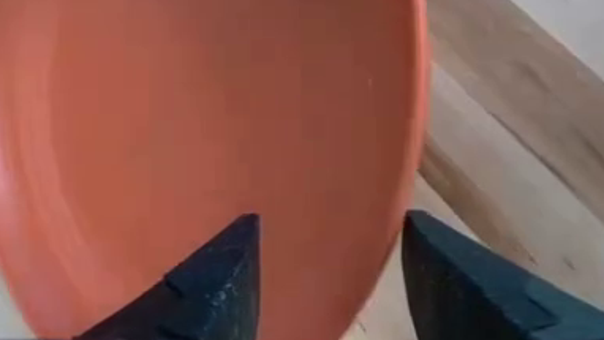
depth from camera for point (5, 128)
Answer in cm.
~20.2 cm
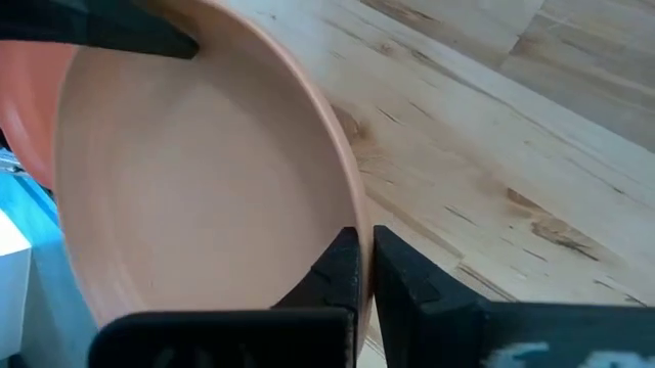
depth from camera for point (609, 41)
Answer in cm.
~14.2 cm
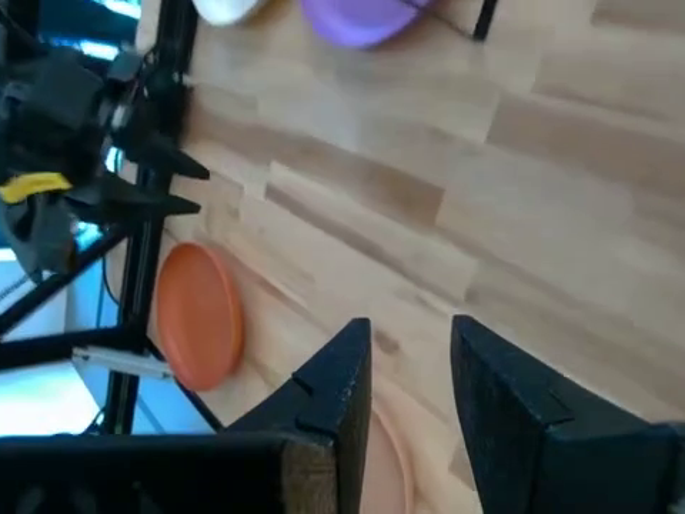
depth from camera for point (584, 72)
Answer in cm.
~30.4 cm
